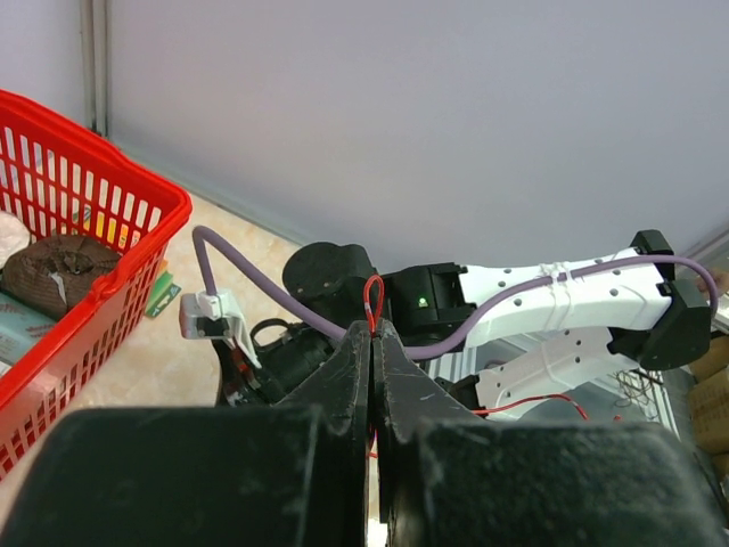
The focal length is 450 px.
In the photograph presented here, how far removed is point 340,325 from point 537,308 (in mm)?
171

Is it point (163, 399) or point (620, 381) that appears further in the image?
point (620, 381)

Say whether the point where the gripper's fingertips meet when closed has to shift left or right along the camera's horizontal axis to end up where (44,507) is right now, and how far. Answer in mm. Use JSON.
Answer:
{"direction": "left", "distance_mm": 23}

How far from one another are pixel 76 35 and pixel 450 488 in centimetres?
87.7

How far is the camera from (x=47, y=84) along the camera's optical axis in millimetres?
671

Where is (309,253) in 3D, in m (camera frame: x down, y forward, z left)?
(-0.017, 0.371, 0.051)

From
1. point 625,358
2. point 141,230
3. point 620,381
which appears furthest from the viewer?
point 620,381

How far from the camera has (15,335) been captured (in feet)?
1.37

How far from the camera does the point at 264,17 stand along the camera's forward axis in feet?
2.08

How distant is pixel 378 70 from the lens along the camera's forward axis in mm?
648

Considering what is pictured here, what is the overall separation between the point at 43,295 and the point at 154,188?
0.16m

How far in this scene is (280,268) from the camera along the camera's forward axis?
0.79m

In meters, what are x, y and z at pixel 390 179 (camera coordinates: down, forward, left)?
(-0.164, 0.772, -0.034)

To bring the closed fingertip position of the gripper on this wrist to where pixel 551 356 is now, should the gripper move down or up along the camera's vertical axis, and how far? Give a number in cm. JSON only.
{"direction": "down", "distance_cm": 7.8}

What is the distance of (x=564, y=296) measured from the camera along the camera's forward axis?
0.39m

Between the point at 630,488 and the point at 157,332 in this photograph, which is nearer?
the point at 630,488

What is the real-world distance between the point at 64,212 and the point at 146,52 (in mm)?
330

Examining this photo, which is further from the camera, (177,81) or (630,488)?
(177,81)

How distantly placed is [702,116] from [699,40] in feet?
0.34

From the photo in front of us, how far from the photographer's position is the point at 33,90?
0.65 m

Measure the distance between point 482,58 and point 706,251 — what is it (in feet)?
1.59

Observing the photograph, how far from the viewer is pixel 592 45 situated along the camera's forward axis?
0.56 metres

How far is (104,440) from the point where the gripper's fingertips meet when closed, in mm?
118

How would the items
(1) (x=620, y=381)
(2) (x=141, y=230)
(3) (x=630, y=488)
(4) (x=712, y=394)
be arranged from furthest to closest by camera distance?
(4) (x=712, y=394) > (1) (x=620, y=381) > (2) (x=141, y=230) > (3) (x=630, y=488)

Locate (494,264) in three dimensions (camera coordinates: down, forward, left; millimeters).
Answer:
(-18, 851, -238)

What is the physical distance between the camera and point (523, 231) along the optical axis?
786 millimetres

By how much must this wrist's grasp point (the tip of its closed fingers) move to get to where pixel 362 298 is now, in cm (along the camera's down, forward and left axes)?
(0.0, 20.5, 0.7)
